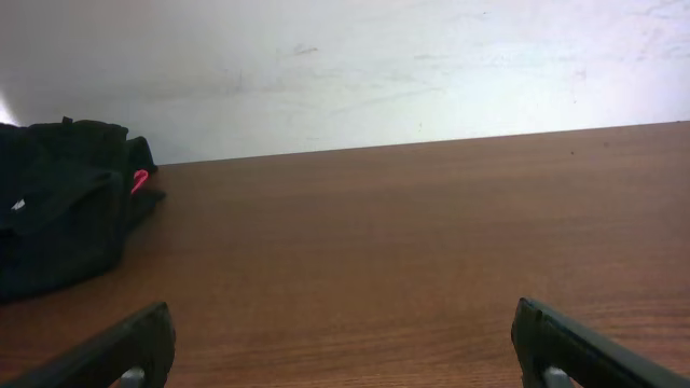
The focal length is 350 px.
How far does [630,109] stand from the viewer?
1.984 ft

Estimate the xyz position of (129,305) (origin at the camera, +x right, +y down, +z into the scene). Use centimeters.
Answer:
(-21.2, 10.9, 33.9)

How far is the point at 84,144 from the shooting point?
45.1 centimetres

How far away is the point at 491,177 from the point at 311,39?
0.344 meters

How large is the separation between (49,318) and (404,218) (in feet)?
1.248

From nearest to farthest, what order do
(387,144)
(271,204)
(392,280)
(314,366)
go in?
(314,366)
(392,280)
(271,204)
(387,144)

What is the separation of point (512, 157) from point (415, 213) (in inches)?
8.78

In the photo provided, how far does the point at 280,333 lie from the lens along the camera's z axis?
298mm

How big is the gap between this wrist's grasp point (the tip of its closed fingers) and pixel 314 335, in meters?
0.218

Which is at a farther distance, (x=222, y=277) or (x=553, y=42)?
(x=553, y=42)

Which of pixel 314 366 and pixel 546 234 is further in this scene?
pixel 546 234

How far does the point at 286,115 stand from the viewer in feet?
1.977

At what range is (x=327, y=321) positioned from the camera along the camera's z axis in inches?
12.01

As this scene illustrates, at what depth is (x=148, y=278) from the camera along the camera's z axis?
14.60 inches

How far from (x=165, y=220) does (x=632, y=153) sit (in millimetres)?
692

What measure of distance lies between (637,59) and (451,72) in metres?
0.304

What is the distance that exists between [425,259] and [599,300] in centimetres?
15.6

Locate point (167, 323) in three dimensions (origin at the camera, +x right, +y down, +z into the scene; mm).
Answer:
(-48, 35, 93)

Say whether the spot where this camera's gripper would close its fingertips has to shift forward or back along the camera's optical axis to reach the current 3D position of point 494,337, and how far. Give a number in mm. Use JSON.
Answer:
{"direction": "forward", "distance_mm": 185}

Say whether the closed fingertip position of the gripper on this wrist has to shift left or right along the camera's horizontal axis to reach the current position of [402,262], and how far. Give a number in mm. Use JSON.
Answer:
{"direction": "right", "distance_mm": 59}

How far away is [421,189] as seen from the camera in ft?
1.607

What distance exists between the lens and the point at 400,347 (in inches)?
10.96

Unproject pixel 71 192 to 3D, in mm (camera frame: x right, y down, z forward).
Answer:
(-292, -2, 368)

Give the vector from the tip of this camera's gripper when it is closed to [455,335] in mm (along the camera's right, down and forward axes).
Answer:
(90, 82, 189)

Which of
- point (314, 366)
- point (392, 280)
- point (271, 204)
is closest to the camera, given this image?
point (314, 366)

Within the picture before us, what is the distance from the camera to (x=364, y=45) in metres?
0.549
